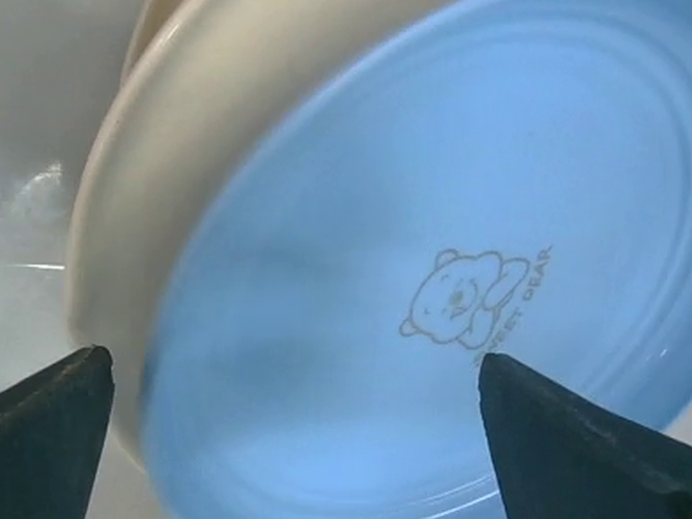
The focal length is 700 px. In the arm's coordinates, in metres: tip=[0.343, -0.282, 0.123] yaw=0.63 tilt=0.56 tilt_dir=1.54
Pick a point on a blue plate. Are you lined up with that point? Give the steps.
Blue plate: pixel (491, 279)
Where the gripper would land: (258, 318)
Gap right in the image ≈ 0.073 m
Gap up in the image ≈ -0.005 m (measured parallel to the ground, though from here the point appears above the landing spot)
Image right, in the arm's axes = (cos(yaw), sin(yaw)) = (cos(0.63), sin(0.63)) = (0.808, 0.589)
Image up, in the arm's axes = (-sin(yaw), cos(yaw)) = (-0.589, 0.808)
Move = gap right · image right + gap up · image up = 0.073 · (0.808, 0.589) + (-0.005) · (-0.589, 0.808) = (0.062, 0.039) m
Goal = tip + move = (0.343, -0.282) + (0.062, 0.039) = (0.405, -0.243) m
Distance to move = √(0.062² + 0.039²) = 0.073 m
Lined up (within 0.02 m)? 0.073 ≥ 0.02, so no
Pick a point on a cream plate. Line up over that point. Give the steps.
Cream plate: pixel (209, 50)
Where the gripper would land: (258, 318)
Gap right in the image ≈ -0.010 m
Gap up in the image ≈ 0.063 m
Image right, in the arm's axes = (cos(yaw), sin(yaw)) = (cos(0.63), sin(0.63)) = (0.808, 0.589)
Image up, in the arm's axes = (-sin(yaw), cos(yaw)) = (-0.589, 0.808)
Move = gap right · image right + gap up · image up = -0.010 · (0.808, 0.589) + 0.063 · (-0.589, 0.808) = (-0.045, 0.045) m
Goal = tip + move = (0.343, -0.282) + (-0.045, 0.045) = (0.298, -0.237) m
Distance to move = √((-0.045)² + 0.045²) = 0.064 m
Lined up before moving (within 0.02 m)? 0.064 ≥ 0.02, so no
